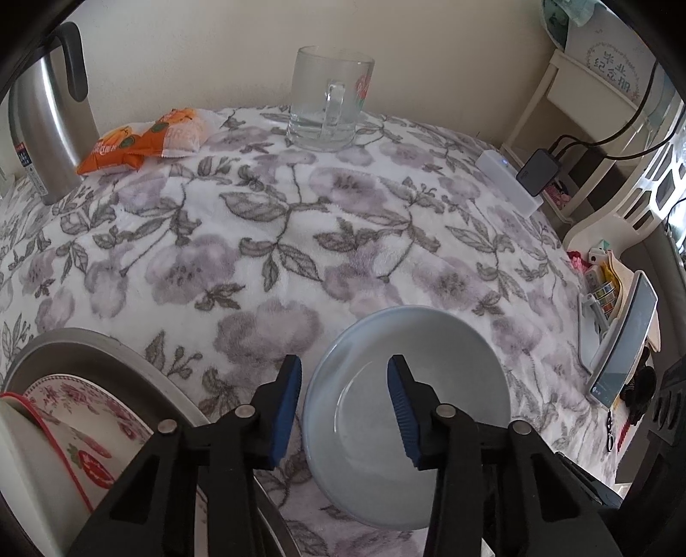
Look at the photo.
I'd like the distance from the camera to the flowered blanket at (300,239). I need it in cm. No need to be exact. The flowered blanket at (300,239) sits 20cm from the camera.
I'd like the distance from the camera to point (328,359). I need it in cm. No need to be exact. Point (328,359) sits 11cm from the camera.
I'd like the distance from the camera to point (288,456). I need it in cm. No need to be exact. Point (288,456) sits 13cm from the camera.
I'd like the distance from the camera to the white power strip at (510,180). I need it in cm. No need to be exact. The white power strip at (510,180) sits 29cm from the camera.
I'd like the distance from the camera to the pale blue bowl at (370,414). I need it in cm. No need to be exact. The pale blue bowl at (370,414) sits 14cm from the camera.
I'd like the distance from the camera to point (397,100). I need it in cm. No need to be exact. Point (397,100) sits 35cm from the camera.
